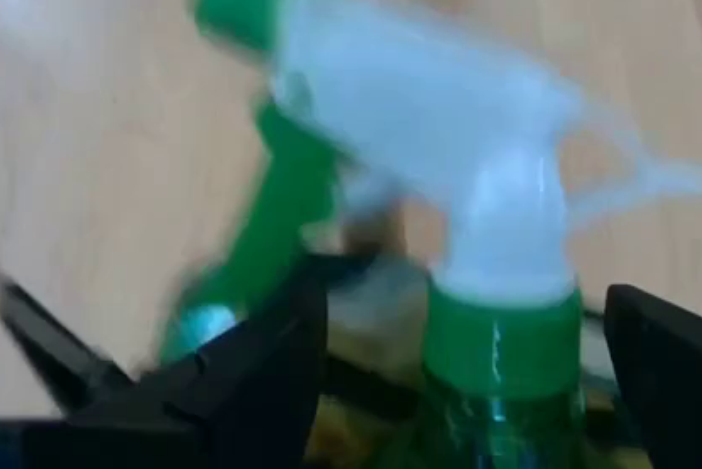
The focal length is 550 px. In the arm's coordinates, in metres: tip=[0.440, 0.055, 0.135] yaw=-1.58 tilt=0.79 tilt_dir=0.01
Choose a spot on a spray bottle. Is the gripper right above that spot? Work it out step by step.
Spray bottle: pixel (501, 420)
Where the gripper would land: (475, 308)
Error right in the image ≈ 0.003 m
Error up in the image ≈ -0.021 m
Image right, in the arm's axes = (cos(yaw), sin(yaw)) = (cos(-1.58), sin(-1.58)) = (-0.009, -1.000)
Image up, in the arm's axes = (-sin(yaw), cos(yaw)) = (1.000, -0.009)
Move = error right × image right + error up × image up = 0.003 × (-0.009, -1.000) + (-0.021) × (1.000, -0.009) = (-0.021, -0.003) m
Target = tip + move = (0.440, 0.055) + (-0.021, -0.003) = (0.419, 0.052) m
Distance to move = √((-0.021)² + (-0.003)²) = 0.021 m
Lined up (within 0.02 m)? 0.021 ≥ 0.02, so no
